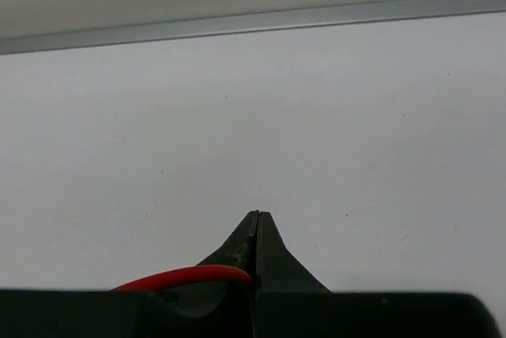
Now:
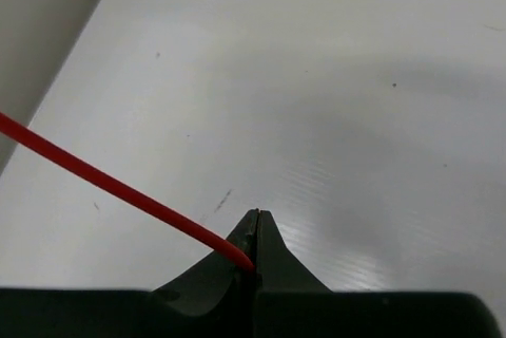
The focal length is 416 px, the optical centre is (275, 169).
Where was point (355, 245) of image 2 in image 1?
out of view
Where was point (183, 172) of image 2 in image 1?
out of view
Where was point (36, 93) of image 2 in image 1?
out of view
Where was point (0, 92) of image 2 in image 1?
out of view
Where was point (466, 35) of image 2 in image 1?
hidden
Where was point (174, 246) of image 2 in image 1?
out of view
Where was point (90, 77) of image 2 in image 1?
out of view
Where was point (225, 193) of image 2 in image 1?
out of view
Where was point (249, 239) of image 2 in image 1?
on the gripper
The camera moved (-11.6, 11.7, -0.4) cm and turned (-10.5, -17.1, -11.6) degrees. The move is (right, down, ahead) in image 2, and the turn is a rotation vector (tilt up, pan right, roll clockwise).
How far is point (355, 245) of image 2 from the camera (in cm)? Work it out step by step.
Same point in image 1: out of view, so can't triangulate
Depth ≈ 28.2 cm
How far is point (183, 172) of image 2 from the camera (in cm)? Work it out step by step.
Same point in image 1: out of view, so can't triangulate
Depth ≈ 37.1 cm
